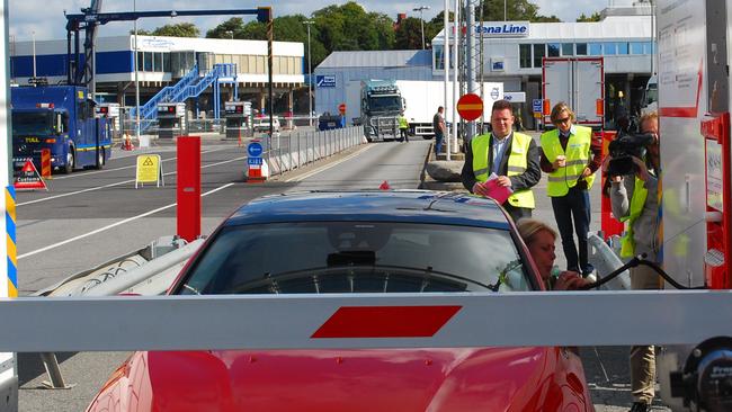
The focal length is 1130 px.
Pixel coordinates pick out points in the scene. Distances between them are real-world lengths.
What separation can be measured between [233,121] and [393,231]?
75.5 meters

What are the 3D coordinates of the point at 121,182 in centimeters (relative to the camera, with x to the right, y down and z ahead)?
(-731, -69, 3384)

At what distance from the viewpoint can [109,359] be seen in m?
8.34

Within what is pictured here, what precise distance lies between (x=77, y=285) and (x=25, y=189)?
24.0m

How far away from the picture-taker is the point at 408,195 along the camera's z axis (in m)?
5.57

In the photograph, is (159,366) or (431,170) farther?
(431,170)

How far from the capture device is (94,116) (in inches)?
1699

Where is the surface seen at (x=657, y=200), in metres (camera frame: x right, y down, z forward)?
(1.75, -0.03, 6.82)

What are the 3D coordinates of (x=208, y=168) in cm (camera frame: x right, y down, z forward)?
(-566, -136, 4081)

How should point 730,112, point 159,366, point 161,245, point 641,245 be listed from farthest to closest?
point 161,245 > point 641,245 > point 159,366 > point 730,112

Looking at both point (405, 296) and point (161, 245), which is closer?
point (405, 296)

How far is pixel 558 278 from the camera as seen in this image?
5438 mm

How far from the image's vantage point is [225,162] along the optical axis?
45344mm

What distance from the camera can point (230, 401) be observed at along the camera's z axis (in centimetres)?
369

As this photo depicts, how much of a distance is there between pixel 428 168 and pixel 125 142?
40.4 m

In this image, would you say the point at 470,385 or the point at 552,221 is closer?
the point at 470,385

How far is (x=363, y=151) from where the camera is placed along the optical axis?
55031 mm

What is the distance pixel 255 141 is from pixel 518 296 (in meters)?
30.2

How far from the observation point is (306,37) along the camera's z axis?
5.91 meters

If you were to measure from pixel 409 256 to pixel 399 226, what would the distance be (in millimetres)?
160

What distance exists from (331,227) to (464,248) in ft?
1.88

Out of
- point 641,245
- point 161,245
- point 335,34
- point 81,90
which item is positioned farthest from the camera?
point 81,90

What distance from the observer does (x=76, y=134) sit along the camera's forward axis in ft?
135
